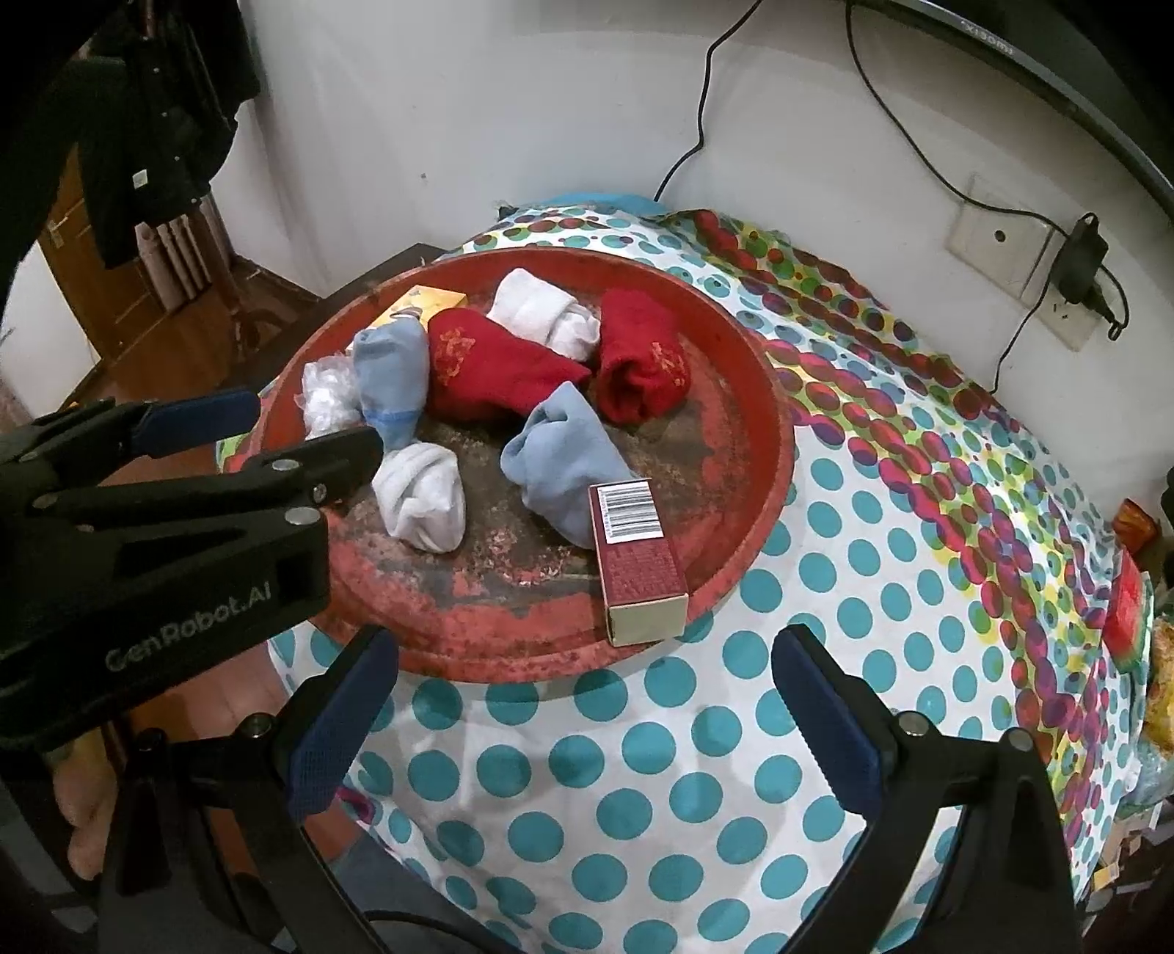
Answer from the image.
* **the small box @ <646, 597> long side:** 6.6 centimeters
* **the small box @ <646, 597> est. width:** 2.7 centimeters
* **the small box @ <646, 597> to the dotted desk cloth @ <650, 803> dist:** 10.3 centimeters
